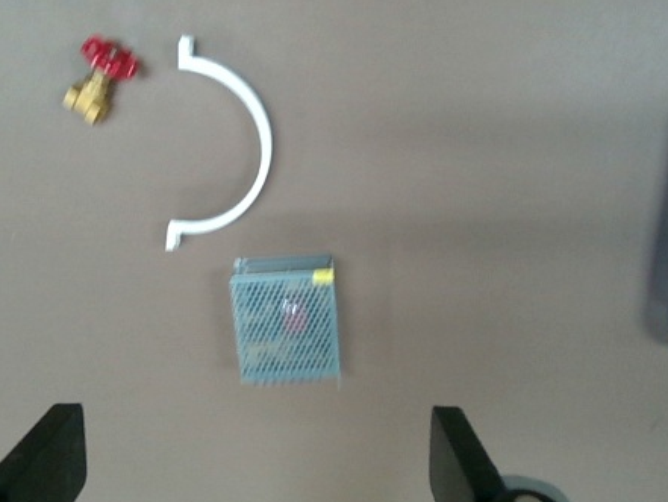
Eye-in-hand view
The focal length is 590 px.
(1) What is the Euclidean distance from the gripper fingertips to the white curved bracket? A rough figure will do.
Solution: About 43 cm.
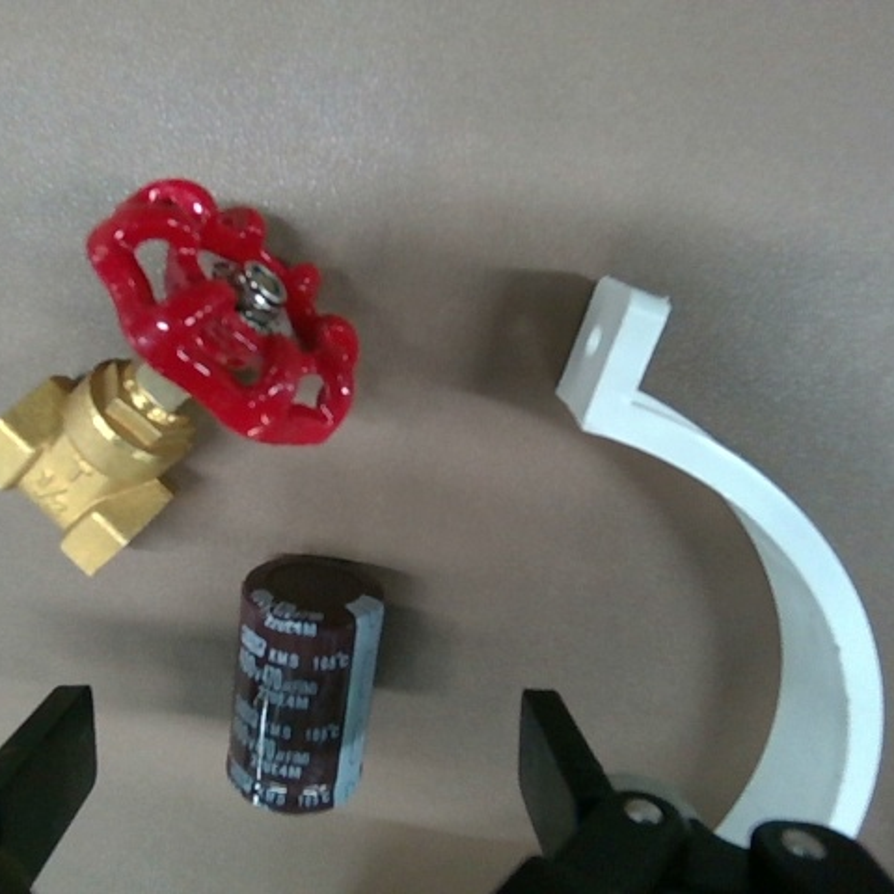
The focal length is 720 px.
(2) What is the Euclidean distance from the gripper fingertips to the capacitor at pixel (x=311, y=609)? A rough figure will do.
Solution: About 4 cm.
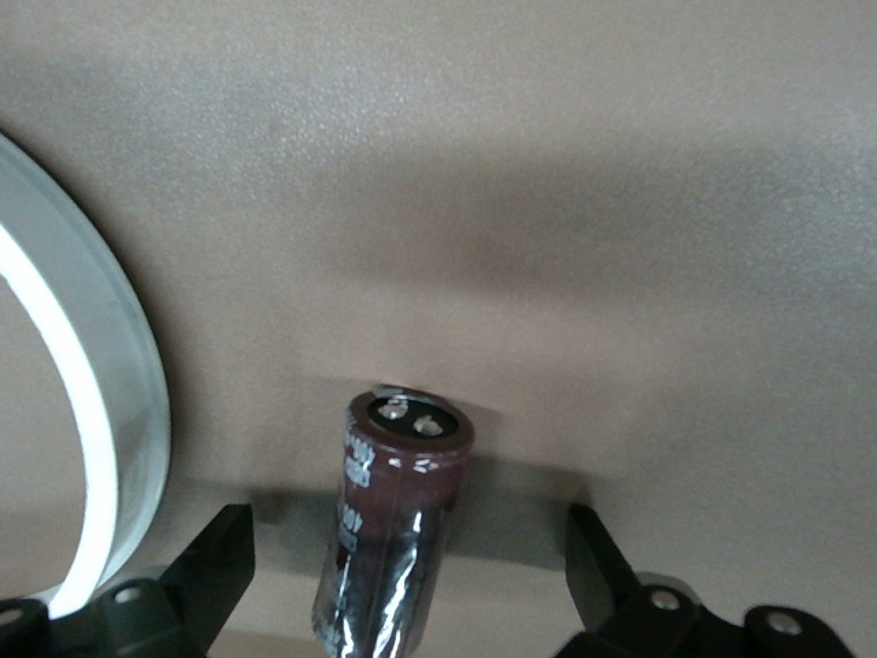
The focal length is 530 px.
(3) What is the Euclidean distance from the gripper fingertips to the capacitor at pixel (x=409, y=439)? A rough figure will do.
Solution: About 6 cm.
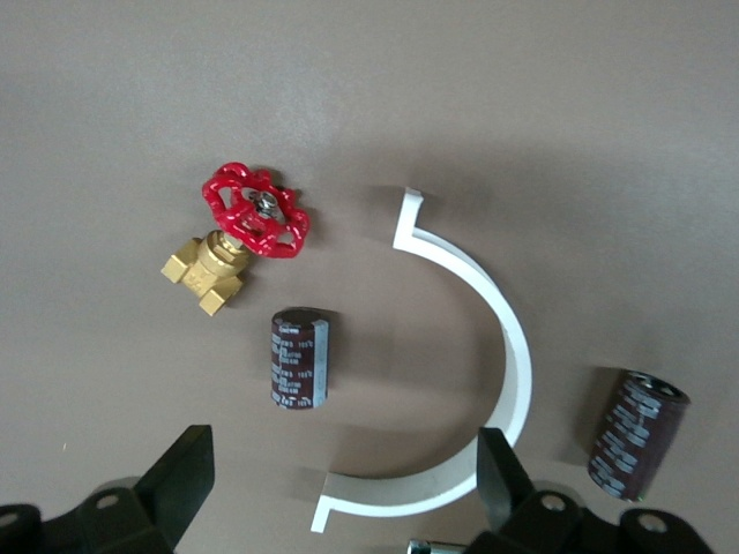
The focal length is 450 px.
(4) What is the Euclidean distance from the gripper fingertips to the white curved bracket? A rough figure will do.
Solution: About 11 cm.
